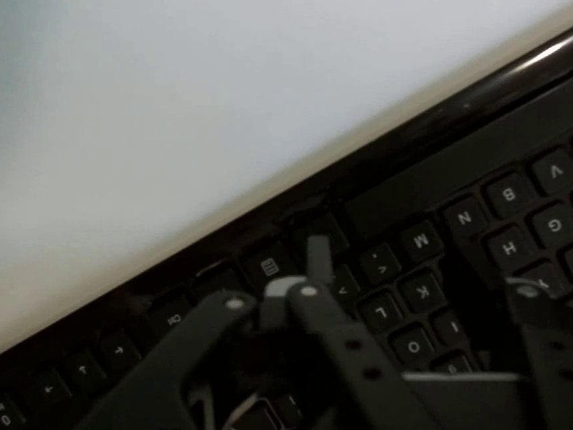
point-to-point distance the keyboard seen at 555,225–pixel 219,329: 140 millimetres
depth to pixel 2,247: 217 millimetres
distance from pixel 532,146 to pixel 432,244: 52 millimetres
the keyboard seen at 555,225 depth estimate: 184 millimetres
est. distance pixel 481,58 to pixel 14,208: 203 millimetres
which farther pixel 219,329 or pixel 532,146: pixel 532,146
